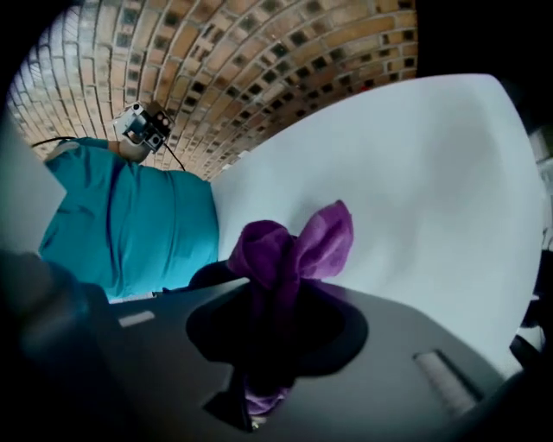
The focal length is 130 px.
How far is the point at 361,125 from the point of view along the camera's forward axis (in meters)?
0.148

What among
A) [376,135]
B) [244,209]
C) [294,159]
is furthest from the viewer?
[244,209]

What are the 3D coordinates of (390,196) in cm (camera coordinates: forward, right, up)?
(13.6, 14.4, 2.4)

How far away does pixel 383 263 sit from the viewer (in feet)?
0.463

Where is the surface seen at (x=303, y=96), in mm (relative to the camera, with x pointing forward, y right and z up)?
(422, 107, 494)

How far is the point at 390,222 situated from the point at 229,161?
1045mm

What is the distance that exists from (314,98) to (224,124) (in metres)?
0.438

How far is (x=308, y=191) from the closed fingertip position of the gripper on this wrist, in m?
0.152

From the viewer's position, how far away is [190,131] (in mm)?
532

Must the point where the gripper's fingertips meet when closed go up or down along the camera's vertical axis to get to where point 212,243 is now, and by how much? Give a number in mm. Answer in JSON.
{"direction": "down", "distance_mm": 44}

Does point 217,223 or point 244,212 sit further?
point 217,223

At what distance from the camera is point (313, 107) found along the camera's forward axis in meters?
0.486

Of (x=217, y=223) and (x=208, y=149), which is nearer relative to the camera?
(x=217, y=223)

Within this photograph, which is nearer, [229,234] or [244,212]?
[244,212]

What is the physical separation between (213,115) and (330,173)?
0.608 m

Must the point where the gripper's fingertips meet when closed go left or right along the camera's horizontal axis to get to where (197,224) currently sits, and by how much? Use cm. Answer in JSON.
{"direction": "left", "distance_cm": 25.2}

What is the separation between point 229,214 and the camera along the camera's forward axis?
0.378 meters

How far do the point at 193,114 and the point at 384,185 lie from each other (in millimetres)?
719

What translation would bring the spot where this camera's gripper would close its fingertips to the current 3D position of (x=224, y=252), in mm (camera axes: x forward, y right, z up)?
(307, -174, -72)

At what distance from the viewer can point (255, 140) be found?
71.6cm

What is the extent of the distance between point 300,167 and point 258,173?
4.22 inches

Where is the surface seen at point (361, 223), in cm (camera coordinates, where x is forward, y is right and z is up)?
(16.1, 11.5, -1.1)

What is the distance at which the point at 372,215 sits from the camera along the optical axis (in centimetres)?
15.1

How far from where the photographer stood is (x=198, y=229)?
1.251ft

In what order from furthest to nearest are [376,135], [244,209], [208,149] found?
[208,149] → [244,209] → [376,135]

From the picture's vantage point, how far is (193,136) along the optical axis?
579 mm

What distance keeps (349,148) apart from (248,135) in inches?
26.51
